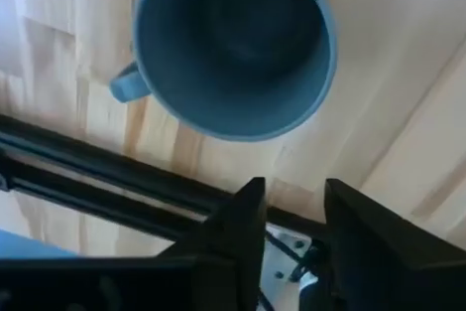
To aim the arm at the grey-blue mug, jog it 31 mm left and 45 mm up.
Projected onto the approach axis, the distance from the fingertips to the grey-blue mug comes to 130 mm.
